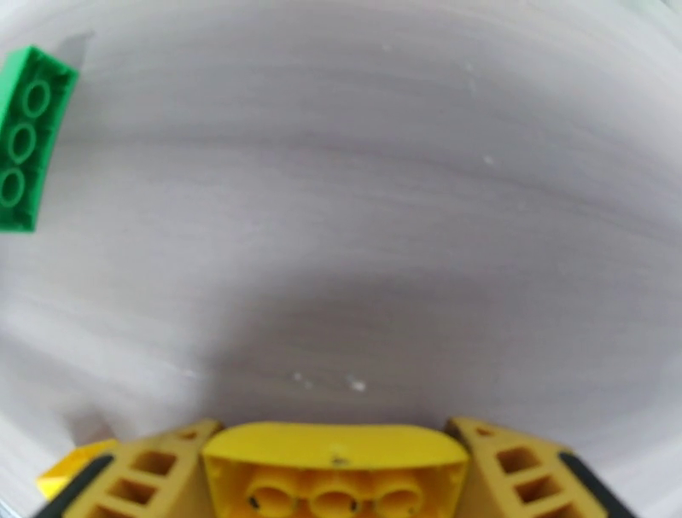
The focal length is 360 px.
<question>depth from camera for the spot at pixel (74, 427)
Answer in cm.</question>
<answer>9.7 centimetres</answer>
<question>Tell me the distance from the viewpoint to the spot at pixel (501, 328). Answer in cm.</question>
<answer>9.1 centimetres</answer>
<question>Looking at this photo, what's the depth of the spot at pixel (125, 92)? Answer in cm.</question>
<answer>9.0 centimetres</answer>
<question>Seen from the camera, which is farther off, the spot at pixel (352, 440) or the spot at pixel (440, 315)?</question>
<answer>the spot at pixel (440, 315)</answer>
<question>Range to the spot at pixel (212, 138)? Answer in cm.</question>
<answer>9.1 centimetres</answer>
